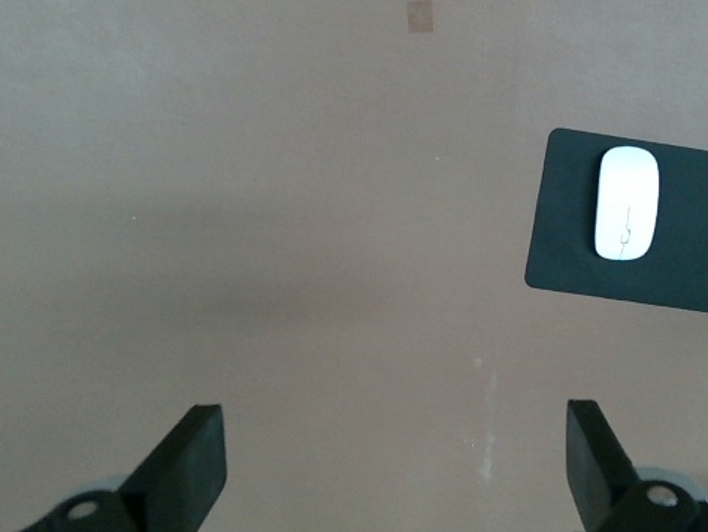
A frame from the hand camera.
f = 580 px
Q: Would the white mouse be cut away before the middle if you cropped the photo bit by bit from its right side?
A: Yes.
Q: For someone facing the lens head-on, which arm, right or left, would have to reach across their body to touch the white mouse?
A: Right.
